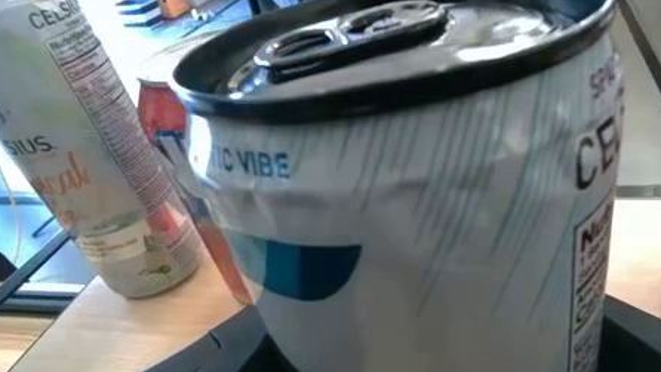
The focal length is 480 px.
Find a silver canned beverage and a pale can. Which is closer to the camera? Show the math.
Silver canned beverage: pixel (411, 217), depth ≈ 5.3 cm
Pale can: pixel (70, 143), depth ≈ 19.9 cm
Comparison: 5.3 < 19.9
Closer: silver canned beverage
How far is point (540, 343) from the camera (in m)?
0.067
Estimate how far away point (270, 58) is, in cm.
6.9
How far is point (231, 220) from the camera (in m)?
0.062
